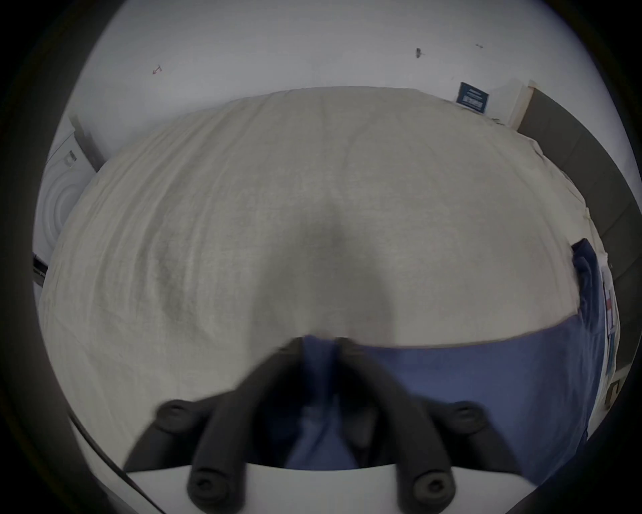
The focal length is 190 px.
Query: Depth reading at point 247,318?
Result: About 5 in.
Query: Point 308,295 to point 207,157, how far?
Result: About 10 in.
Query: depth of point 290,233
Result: About 6 in.
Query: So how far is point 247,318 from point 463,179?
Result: About 11 in.
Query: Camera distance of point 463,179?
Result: About 7 in.
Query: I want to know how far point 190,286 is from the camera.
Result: About 5 in.
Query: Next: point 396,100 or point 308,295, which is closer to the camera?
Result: Point 308,295.
